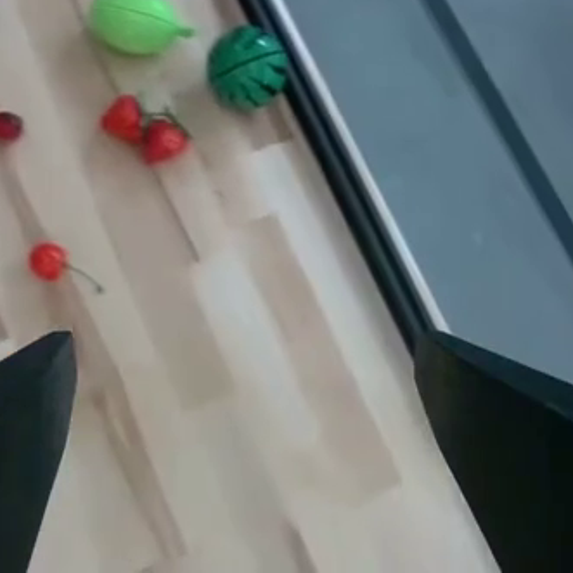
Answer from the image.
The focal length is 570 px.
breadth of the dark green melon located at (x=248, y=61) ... 6.0 cm
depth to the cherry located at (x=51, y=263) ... 38.4 cm
